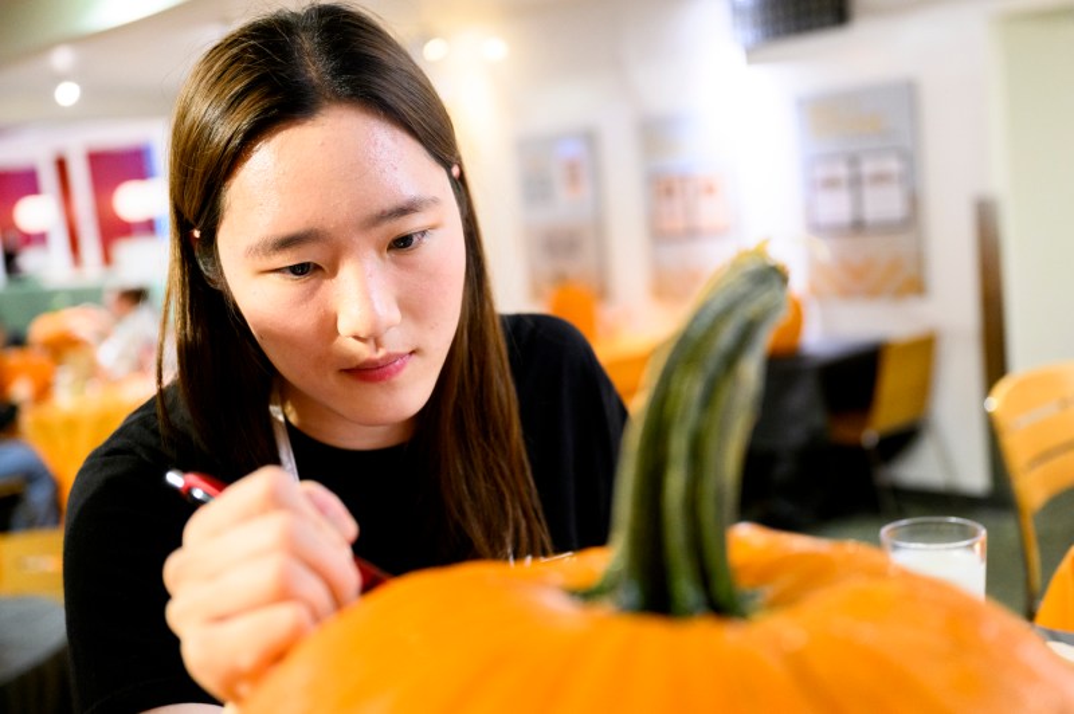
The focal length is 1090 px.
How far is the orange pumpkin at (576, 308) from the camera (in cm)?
608.2
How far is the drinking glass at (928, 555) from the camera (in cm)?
112.5
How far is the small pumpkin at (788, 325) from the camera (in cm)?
543.0
